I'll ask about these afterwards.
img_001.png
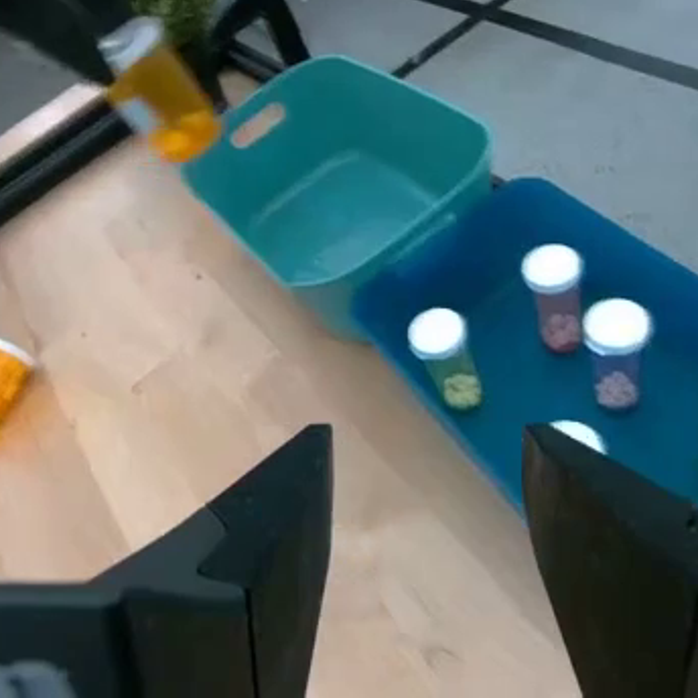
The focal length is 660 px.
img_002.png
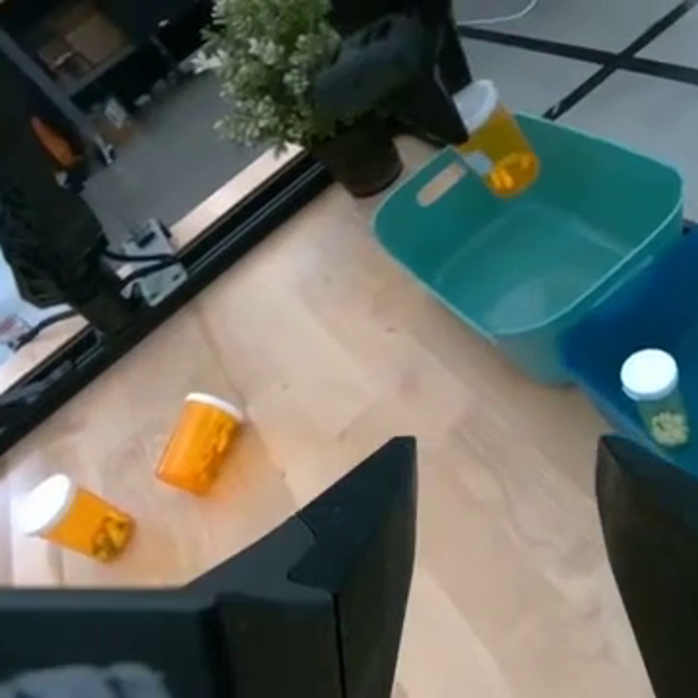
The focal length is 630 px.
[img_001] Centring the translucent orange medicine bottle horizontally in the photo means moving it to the right.
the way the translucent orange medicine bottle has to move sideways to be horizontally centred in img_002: left.
